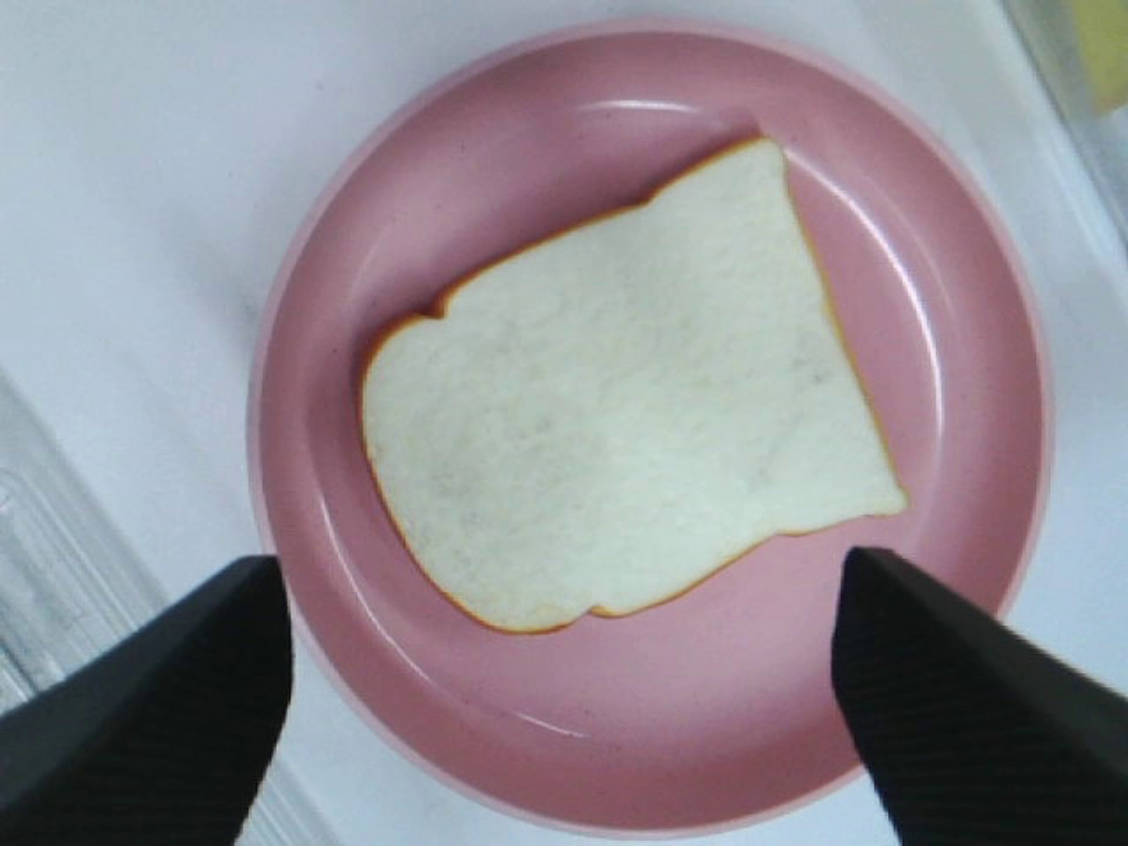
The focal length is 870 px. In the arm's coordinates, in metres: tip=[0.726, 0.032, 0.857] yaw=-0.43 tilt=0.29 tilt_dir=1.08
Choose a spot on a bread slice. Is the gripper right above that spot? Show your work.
Bread slice: pixel (628, 404)
Spot straight below the gripper: (543, 479)
Gap right in the picture ≈ 0.022 m
Gap up in the picture ≈ 0.020 m
Picture right, in the arm's axes = (cos(yaw), sin(yaw)) = (cos(-0.43), sin(-0.43)) = (0.909, -0.417)
Picture up, in the arm's axes = (-sin(yaw), cos(yaw)) = (0.417, 0.909)
Move = gap right * picture right + gap up * picture up = 0.022 * (0.909, -0.417) + 0.020 * (0.417, 0.909) = (0.028, 0.009) m
New position = tip + move = (0.726, 0.032) + (0.028, 0.009) = (0.754, 0.041) m
Length of the move = sqrt(0.028^2 + 0.009^2) = 0.029 m
Lined up (within 0.02 m)? 0.029 >= 0.02, so no
